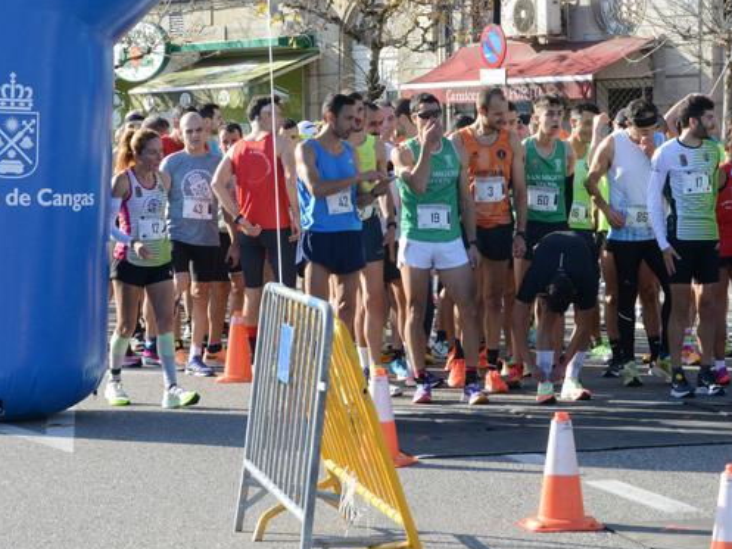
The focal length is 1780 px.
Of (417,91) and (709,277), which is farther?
(417,91)

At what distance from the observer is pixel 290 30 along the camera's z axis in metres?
34.1

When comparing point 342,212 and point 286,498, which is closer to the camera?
point 286,498

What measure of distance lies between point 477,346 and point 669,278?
1318mm

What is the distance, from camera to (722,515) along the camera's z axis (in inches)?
232

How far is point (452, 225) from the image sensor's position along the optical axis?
11382mm

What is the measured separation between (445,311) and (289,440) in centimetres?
650

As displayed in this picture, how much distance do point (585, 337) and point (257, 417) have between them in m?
4.19

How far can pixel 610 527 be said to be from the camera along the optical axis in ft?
23.8

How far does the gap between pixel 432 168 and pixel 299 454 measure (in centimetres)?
502

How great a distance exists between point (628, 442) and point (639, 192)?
2.67 metres

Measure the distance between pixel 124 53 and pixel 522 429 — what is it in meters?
26.6

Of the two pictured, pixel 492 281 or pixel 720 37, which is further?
pixel 720 37

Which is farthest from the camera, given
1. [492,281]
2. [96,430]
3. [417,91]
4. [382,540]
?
[417,91]

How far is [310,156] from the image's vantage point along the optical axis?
11.2 m

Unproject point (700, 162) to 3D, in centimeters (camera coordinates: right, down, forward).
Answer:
(216, -72, 1139)

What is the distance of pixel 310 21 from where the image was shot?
111 feet

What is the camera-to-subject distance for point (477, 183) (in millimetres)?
11789

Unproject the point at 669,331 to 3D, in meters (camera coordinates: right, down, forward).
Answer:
(1.95, 0.37, 11.37)

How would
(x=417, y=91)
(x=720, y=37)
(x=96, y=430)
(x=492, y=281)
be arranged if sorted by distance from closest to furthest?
(x=96, y=430)
(x=492, y=281)
(x=720, y=37)
(x=417, y=91)

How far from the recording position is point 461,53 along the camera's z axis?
31.3 meters

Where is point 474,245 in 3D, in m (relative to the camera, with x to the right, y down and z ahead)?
(0.71, -0.19, 11.59)

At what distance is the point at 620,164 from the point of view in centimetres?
1181
